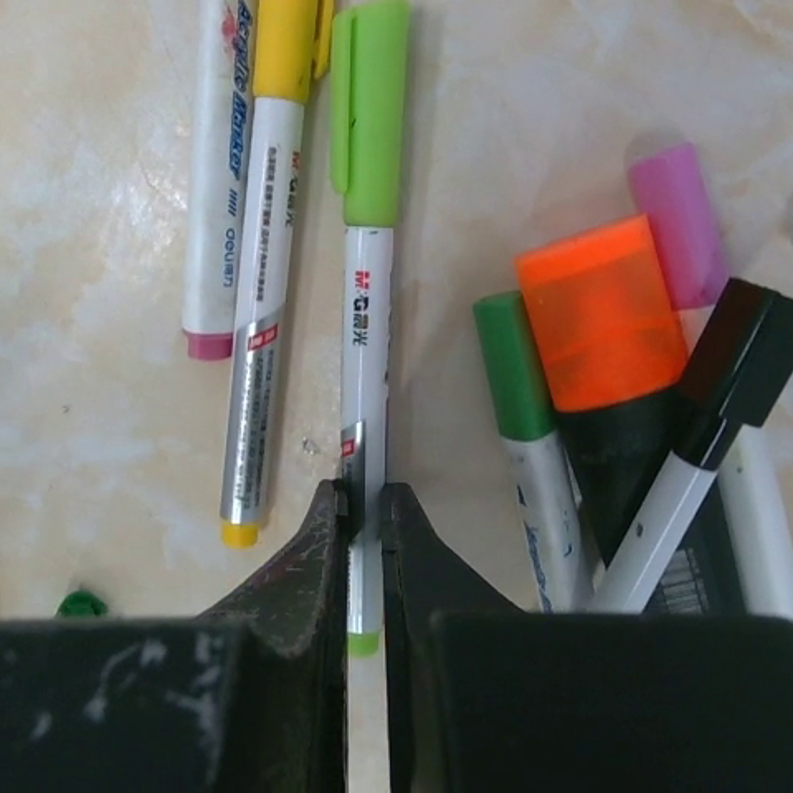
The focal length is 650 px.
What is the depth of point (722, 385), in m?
0.113
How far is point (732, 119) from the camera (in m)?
0.124
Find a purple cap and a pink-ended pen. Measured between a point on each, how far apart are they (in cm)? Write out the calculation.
Purple cap: pixel (676, 223), depth ≈ 12.0 cm
Pink-ended pen: pixel (213, 182), depth ≈ 13.2 cm
Gap across the image ≈ 9.0 cm
Depth gap = 13.2 − 12.0 = 1.2 cm
Distance = √(gap across the image² + depth gap²) = √(9.0² + 1.2²) = 9.1 cm
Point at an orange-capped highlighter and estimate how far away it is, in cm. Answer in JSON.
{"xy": [602, 314], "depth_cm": 12.2}
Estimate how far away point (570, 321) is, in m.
0.124
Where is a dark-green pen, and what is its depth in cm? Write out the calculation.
Pixel: (521, 413)
Opposite edges: (509, 458), (561, 446)
Size in pixels = √((561 − 509)² + (458 − 446)²) = 53 px
True size ≈ 1.1 cm
Depth = focal length × true size / size in pixels = 650 × 1.1 / 53 = 13.5 cm
